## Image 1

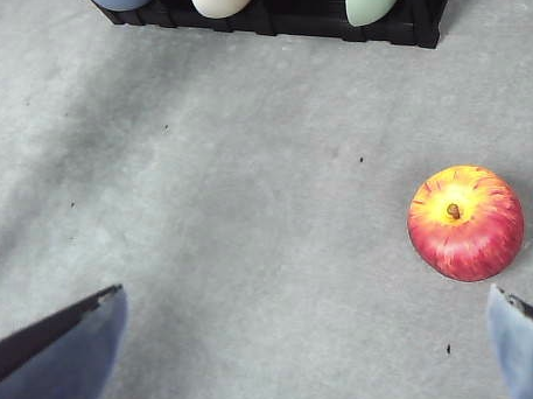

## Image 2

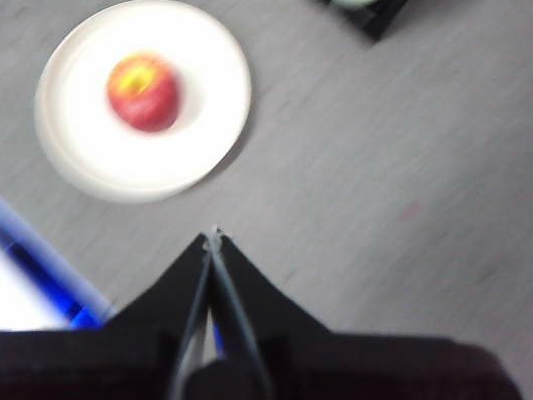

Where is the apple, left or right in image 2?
left
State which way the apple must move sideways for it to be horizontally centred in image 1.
left
